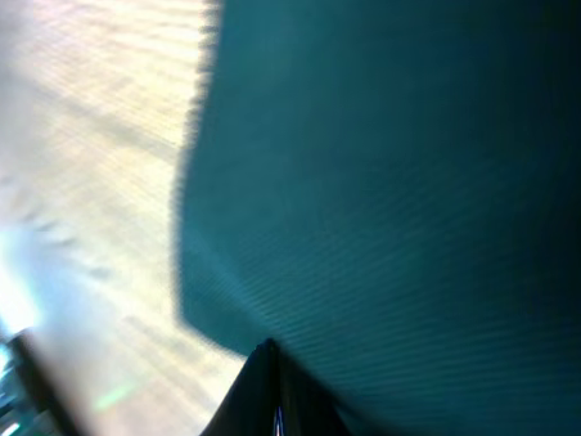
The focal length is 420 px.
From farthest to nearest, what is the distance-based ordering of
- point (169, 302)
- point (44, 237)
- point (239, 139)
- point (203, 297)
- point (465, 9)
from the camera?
1. point (44, 237)
2. point (169, 302)
3. point (203, 297)
4. point (239, 139)
5. point (465, 9)

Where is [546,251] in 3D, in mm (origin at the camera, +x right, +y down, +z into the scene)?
(45, 6, 75)

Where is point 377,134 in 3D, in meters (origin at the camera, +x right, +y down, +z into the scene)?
(0.019, -0.018, 0.091)

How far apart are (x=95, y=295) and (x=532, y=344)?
240 millimetres

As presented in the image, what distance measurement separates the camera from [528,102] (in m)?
0.07

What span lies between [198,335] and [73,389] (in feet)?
0.81

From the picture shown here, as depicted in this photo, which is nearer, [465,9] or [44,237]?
[465,9]

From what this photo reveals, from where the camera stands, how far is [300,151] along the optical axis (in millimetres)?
107

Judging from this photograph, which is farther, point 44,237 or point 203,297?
point 44,237

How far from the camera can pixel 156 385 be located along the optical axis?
0.22 metres

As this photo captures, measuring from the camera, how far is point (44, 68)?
218mm

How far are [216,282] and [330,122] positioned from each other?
6.9 centimetres

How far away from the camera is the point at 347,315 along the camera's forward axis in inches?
3.97

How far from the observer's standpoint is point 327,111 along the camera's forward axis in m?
0.10

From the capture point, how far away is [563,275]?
0.07 m

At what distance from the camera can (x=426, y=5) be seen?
0.08 metres

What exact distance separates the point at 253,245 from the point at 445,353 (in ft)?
0.19

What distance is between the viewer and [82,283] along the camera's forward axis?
0.26m

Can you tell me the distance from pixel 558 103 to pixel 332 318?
65 millimetres

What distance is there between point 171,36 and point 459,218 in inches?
4.31

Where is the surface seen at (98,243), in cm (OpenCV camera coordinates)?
(-10.7, 1.4, 22.7)

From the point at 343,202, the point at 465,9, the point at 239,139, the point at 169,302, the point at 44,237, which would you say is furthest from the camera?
the point at 44,237

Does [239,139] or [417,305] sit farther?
[239,139]
